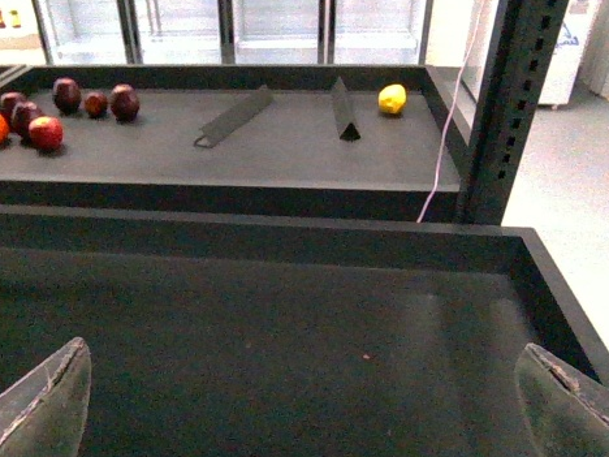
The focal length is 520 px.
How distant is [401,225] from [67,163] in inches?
29.60

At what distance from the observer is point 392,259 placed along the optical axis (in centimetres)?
80.7

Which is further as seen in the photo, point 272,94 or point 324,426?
point 272,94

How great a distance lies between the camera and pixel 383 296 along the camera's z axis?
2.489 ft

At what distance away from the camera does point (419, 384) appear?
0.620m

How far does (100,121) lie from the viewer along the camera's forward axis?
1326mm

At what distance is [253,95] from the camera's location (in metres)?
1.437

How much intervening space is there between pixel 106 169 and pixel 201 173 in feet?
0.682

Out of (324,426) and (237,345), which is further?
(237,345)

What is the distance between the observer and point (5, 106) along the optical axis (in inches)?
49.71

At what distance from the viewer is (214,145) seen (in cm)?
120.0

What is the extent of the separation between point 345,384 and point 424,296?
21.3 cm

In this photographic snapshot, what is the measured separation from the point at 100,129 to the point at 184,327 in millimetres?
793

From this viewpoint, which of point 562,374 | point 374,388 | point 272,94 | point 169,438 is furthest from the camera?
point 272,94

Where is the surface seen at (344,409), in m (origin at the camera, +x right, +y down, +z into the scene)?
(0.044, 0.203, 0.581)

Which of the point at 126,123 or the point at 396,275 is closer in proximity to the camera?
the point at 396,275

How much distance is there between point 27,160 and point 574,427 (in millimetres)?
1244

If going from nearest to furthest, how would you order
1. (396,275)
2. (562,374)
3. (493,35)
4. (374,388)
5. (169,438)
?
(562,374)
(169,438)
(374,388)
(493,35)
(396,275)

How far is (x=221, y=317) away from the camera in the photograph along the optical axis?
705 millimetres

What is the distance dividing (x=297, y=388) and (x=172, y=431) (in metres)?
0.151

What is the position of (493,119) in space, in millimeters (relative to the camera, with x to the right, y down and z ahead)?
(259, -150, 741)

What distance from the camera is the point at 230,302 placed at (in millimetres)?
733

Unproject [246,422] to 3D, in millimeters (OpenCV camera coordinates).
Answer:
(-64, 214, 560)
